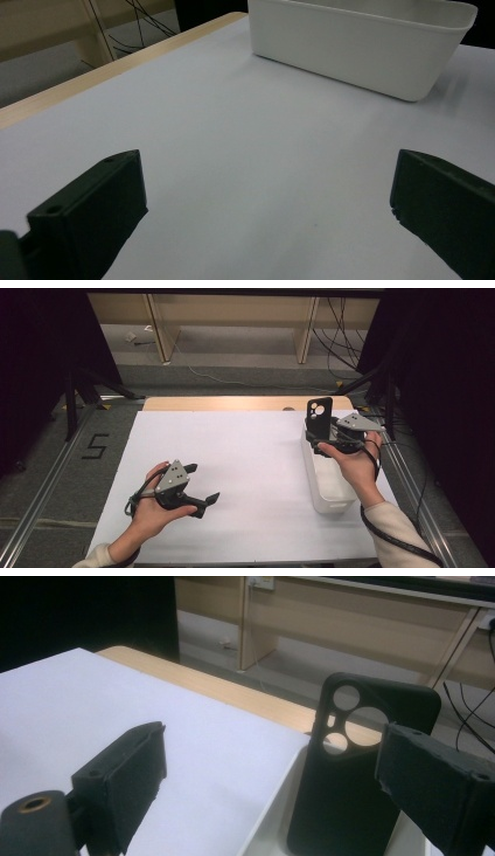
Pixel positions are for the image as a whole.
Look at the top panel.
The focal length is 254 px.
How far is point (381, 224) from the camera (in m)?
0.203
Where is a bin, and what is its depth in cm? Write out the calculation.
Position in the image: (361, 53)
Opposite edges: (253, 50), (454, 50)
Span in the image = 454 - 253 = 201 px
True span: about 26.0 cm
Depth = focal length * true span / span in the image = 254 * 26.0 / 201 = 32.9 cm
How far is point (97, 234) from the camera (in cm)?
6.6
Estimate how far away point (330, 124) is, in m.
0.297
